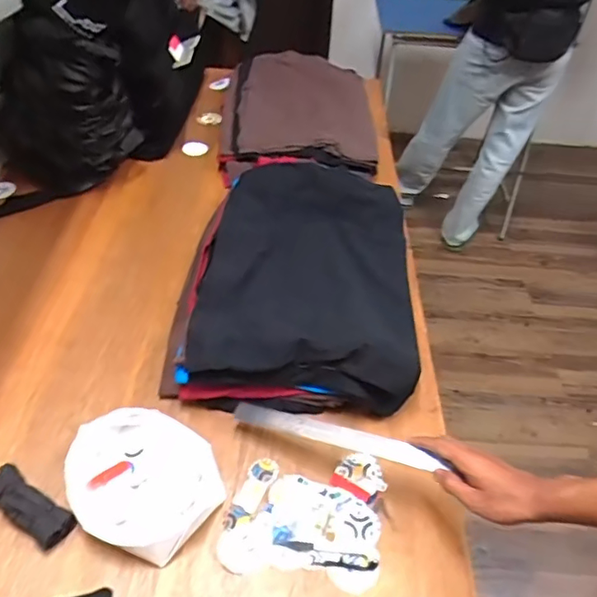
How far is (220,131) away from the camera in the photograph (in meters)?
1.274

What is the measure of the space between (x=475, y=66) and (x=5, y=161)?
1.470 m

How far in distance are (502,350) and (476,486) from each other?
1433 mm

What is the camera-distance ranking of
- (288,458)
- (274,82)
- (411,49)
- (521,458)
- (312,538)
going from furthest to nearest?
1. (411,49)
2. (521,458)
3. (274,82)
4. (288,458)
5. (312,538)

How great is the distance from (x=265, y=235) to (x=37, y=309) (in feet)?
1.354

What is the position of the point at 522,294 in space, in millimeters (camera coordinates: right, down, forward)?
(914, -15, 2168)

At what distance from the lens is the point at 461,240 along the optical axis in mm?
2314

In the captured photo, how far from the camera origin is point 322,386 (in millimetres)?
765

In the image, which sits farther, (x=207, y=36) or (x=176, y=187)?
(x=207, y=36)

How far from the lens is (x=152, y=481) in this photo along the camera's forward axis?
707mm

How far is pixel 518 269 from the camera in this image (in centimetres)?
228.3

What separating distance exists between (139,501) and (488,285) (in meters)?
1.814

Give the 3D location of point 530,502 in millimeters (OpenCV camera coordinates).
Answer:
(246, 216, 563)

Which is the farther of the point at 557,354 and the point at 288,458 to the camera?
the point at 557,354

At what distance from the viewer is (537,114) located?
76.24 inches

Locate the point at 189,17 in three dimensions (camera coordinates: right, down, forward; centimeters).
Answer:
(-28.1, -72.1, 136.4)

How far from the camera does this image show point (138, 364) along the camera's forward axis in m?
0.832

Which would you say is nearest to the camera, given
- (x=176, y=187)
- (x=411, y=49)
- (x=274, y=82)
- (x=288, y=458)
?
(x=288, y=458)

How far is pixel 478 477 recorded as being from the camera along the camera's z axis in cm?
60.2

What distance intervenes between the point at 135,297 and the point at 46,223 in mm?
275

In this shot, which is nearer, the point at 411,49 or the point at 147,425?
the point at 147,425

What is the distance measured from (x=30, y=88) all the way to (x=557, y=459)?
174.6 centimetres

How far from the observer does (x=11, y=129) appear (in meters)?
1.096
